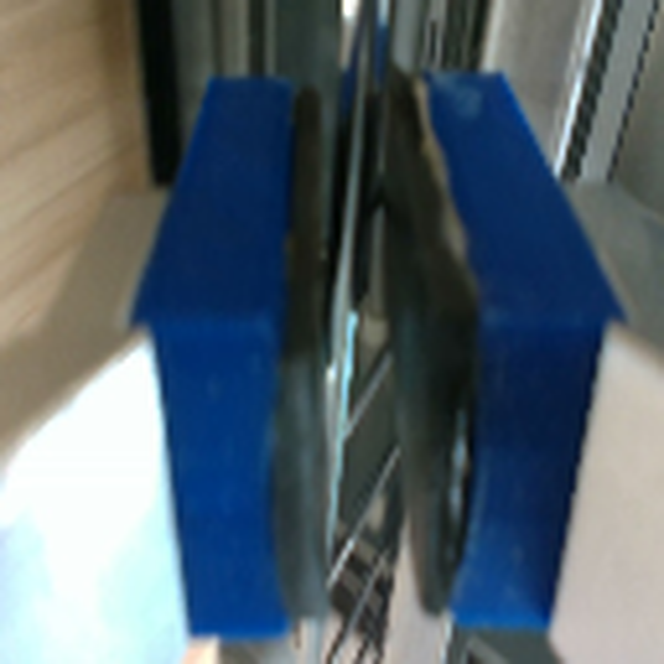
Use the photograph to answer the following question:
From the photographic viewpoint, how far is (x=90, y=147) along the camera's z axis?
176 millimetres

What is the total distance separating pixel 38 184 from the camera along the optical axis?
0.542ft

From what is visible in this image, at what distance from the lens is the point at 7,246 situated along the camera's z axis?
0.162 metres

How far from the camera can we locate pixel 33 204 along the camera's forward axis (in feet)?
0.543
